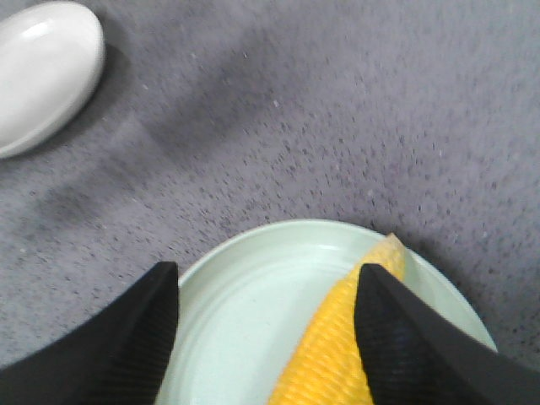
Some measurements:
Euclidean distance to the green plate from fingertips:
15cm
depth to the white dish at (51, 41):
45cm
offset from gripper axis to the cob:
right: 3cm, down: 8cm
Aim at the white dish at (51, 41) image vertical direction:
up
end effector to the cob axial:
5cm
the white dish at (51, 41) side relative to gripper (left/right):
left
